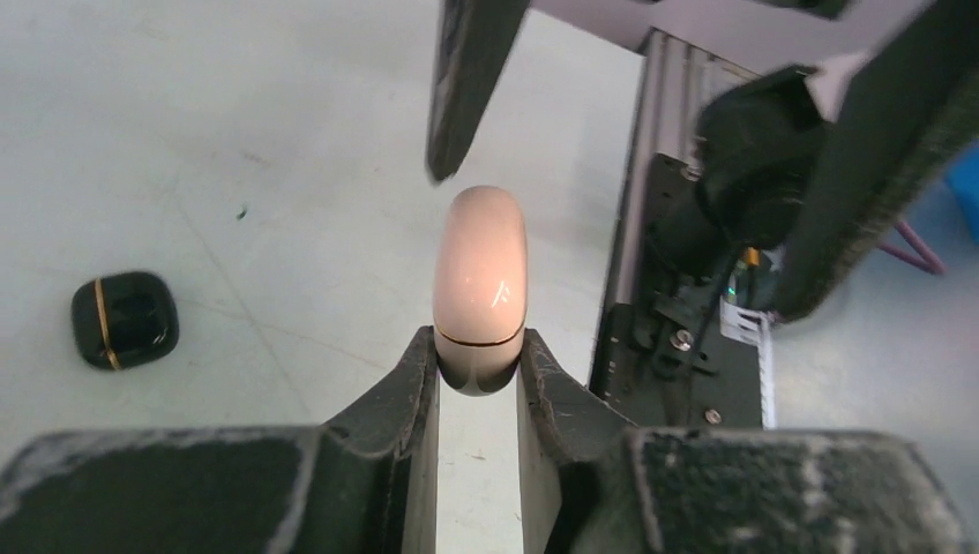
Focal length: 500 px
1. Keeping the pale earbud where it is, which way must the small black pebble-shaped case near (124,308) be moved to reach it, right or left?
right
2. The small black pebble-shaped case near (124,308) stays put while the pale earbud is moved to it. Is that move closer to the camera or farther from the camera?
farther
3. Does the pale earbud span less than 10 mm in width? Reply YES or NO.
NO
